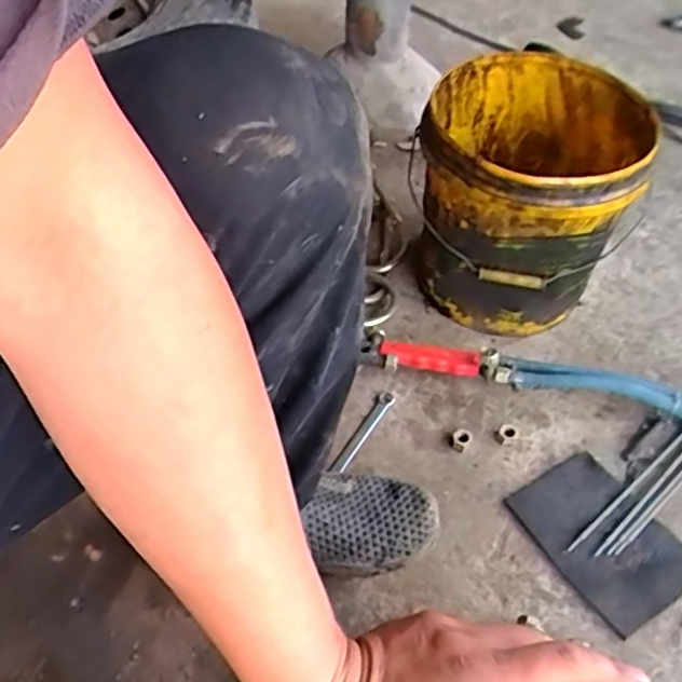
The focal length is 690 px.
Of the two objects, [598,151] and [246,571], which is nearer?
[246,571]

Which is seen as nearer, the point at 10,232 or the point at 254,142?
the point at 10,232

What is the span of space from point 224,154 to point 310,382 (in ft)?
0.69

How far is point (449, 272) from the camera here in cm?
84.3

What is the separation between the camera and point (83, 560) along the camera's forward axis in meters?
0.70

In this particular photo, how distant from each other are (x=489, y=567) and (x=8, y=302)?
57.7 cm

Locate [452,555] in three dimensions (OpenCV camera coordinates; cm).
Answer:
(11.3, 21.8, 69.8)

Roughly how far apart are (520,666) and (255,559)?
139 millimetres

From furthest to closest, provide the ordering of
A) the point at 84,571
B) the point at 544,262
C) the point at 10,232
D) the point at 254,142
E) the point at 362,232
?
the point at 544,262
the point at 84,571
the point at 362,232
the point at 254,142
the point at 10,232

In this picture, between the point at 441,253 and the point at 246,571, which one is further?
the point at 441,253

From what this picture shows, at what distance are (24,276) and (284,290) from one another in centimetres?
13.6

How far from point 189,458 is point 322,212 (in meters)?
0.13

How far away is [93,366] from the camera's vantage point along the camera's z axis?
0.845 feet

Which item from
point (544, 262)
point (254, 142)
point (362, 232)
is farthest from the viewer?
point (544, 262)

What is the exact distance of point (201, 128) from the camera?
285 millimetres

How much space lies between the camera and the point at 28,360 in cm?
26.5

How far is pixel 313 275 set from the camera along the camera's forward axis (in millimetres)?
347

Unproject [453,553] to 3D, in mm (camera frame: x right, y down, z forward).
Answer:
(115, 216, 699)

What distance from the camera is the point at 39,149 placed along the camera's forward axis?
0.680 ft

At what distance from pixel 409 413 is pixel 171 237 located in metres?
0.58

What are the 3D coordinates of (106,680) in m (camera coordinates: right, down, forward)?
(-0.214, 0.310, 0.627)

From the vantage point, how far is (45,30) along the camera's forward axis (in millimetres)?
177

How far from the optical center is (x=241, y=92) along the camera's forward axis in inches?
11.45
